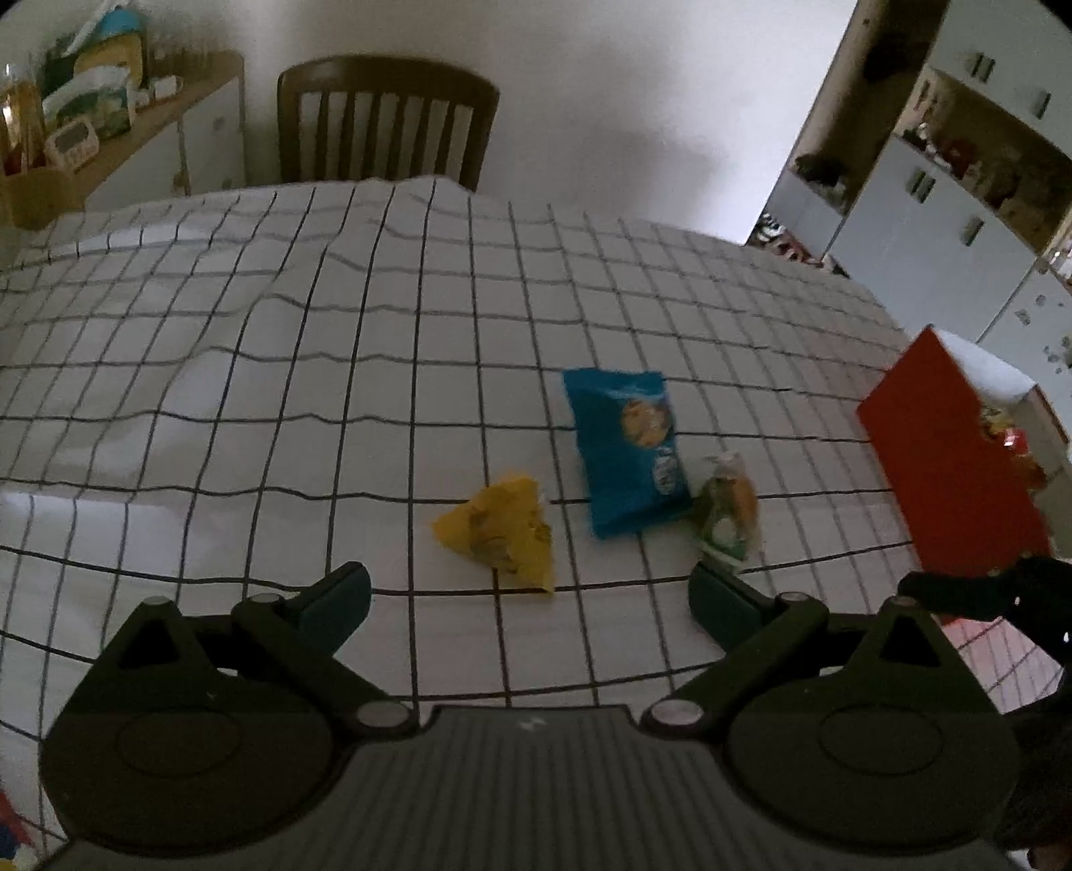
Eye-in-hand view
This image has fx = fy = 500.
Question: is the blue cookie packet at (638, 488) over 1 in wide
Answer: yes

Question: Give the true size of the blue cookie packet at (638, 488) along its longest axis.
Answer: It measures roughly 3.1 in.

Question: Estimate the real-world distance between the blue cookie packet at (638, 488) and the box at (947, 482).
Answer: The distance is about 9.9 in.

